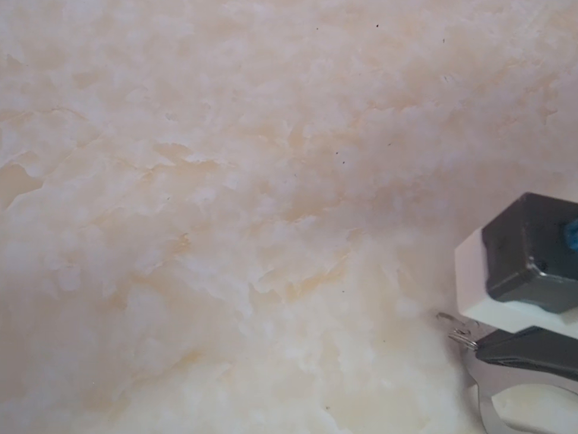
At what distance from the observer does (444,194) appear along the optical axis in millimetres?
335

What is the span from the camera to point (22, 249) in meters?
0.255

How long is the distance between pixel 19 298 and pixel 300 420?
19.0 centimetres

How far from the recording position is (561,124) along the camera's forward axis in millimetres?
395

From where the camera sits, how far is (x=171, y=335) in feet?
0.822

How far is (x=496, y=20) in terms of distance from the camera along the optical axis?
17.41 inches

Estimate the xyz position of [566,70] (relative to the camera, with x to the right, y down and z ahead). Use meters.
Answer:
(0.285, -0.140, 0.429)

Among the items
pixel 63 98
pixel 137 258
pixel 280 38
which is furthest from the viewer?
pixel 280 38

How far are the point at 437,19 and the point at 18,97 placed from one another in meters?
0.393

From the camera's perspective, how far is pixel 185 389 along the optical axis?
9.41 inches

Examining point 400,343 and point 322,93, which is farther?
point 322,93

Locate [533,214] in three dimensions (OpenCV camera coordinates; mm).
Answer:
(85, 0, 142)

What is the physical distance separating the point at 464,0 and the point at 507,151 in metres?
0.180

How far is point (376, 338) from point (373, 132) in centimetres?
16.4

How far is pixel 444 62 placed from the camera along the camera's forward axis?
40.1cm

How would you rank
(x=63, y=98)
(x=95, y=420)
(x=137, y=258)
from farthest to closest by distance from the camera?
(x=63, y=98) → (x=137, y=258) → (x=95, y=420)

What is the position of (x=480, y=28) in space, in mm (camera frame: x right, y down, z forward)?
(199, -182, 432)

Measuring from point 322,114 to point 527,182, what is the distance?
0.615ft

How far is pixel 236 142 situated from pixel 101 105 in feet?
0.353

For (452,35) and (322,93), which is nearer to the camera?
(322,93)

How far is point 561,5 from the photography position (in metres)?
0.475

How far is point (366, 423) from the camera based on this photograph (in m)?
0.250

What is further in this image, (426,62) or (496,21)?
(496,21)
